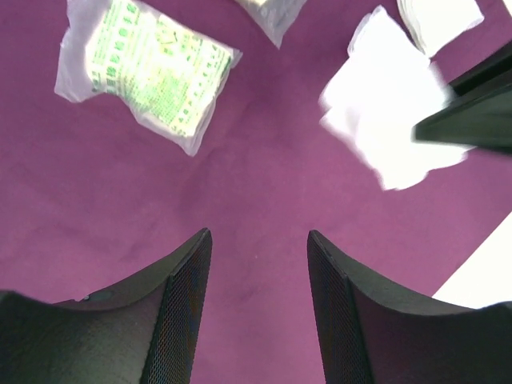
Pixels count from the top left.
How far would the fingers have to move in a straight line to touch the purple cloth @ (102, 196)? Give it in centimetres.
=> 17.5
